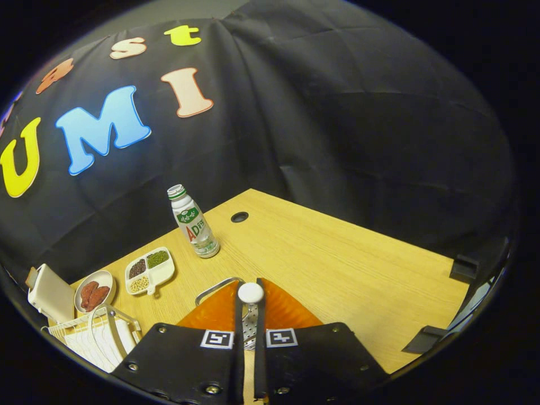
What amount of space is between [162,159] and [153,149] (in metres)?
0.061

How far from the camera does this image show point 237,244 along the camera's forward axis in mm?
458

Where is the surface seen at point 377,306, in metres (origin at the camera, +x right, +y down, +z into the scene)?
(0.174, 0.181, 0.206)

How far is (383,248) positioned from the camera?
1.031ft

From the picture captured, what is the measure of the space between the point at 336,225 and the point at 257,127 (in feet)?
2.179

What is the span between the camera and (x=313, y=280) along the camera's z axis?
0.300 meters

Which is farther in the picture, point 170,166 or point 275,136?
point 275,136

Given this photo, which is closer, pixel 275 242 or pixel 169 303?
pixel 169 303

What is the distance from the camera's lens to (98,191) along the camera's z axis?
467 mm

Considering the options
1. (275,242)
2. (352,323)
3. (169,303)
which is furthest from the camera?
(275,242)

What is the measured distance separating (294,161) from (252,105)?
14.85 inches

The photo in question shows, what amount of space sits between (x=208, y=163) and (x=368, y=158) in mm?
655

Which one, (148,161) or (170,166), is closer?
(148,161)

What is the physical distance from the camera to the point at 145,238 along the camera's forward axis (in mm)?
630

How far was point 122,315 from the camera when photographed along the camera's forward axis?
22.2 centimetres

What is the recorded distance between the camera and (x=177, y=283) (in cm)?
35.0

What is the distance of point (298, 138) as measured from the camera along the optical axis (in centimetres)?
76.5

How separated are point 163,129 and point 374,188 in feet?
2.886

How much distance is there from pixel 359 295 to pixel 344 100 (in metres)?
0.695

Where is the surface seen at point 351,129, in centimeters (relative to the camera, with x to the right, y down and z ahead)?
(31.4, -31.6, 59.8)

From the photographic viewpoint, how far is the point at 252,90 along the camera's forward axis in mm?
733

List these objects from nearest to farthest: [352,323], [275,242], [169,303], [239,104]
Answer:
[352,323], [169,303], [275,242], [239,104]

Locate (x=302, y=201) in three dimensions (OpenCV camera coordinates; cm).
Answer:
(16.7, -0.6, 92.4)
